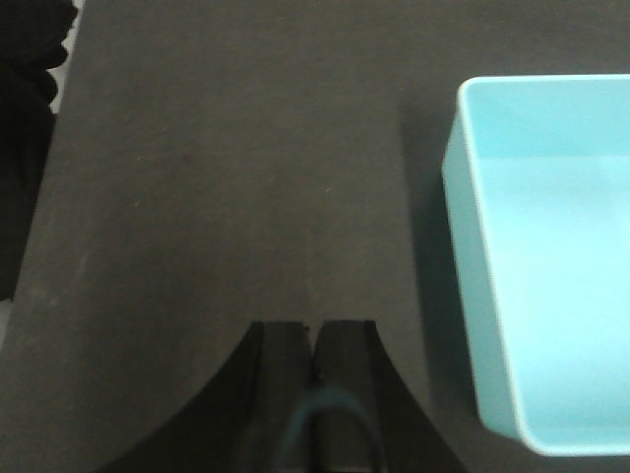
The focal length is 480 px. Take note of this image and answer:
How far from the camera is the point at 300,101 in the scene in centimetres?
46.4

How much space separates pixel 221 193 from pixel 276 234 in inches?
2.44

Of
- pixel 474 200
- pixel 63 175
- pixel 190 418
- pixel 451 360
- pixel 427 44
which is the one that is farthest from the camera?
pixel 427 44

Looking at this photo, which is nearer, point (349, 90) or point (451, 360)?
point (451, 360)

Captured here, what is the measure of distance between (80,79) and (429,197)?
35.6cm

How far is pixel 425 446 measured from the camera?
0.07 meters

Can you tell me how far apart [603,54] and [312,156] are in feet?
0.99

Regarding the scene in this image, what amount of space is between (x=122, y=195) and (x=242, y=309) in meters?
0.15

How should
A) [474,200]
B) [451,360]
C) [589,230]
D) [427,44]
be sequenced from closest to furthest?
1. [474,200]
2. [451,360]
3. [589,230]
4. [427,44]

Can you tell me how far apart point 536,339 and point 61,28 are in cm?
83.9

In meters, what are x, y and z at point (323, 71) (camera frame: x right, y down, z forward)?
(0.019, -0.140, 0.478)

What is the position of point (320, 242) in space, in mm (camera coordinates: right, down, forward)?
(14, 24, 406)

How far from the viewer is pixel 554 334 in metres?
0.37

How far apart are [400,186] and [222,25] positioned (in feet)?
0.83

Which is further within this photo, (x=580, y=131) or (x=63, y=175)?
(x=63, y=175)

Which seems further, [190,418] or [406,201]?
[406,201]

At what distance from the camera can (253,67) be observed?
1.584 feet

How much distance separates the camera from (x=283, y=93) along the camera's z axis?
0.47 m

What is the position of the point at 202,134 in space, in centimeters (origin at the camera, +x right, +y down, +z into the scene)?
(-9.4, -7.5, 45.4)

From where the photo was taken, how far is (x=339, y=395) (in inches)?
3.30

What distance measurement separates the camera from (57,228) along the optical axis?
16.57 inches

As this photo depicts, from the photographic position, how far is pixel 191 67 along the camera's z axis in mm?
486

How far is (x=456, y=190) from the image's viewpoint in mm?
379
